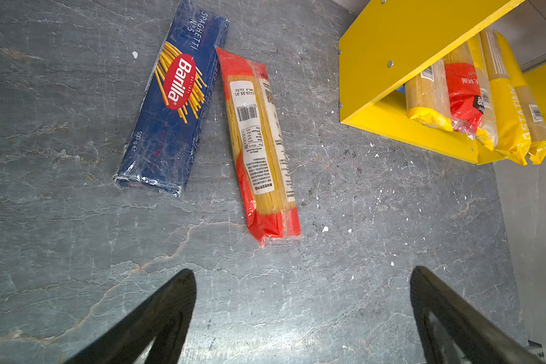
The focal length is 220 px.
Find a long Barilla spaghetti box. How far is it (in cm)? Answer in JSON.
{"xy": [161, 150], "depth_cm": 26.5}
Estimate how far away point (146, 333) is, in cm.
6.7
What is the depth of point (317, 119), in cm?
43.2
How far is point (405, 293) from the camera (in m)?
0.420
